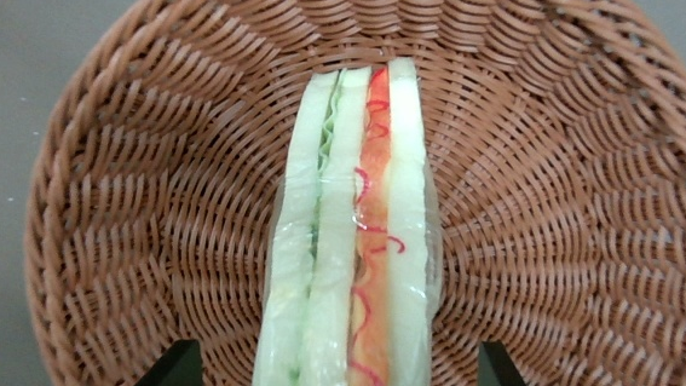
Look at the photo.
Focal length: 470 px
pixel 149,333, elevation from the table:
22 millimeters
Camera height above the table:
236 millimeters
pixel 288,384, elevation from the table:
123 millimeters
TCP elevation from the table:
86 millimeters
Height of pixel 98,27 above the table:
0 millimeters
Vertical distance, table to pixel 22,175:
0 millimeters
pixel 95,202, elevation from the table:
38 millimeters
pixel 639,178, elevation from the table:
37 millimeters
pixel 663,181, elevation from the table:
46 millimeters
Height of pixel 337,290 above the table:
107 millimeters
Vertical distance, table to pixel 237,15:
41 millimeters
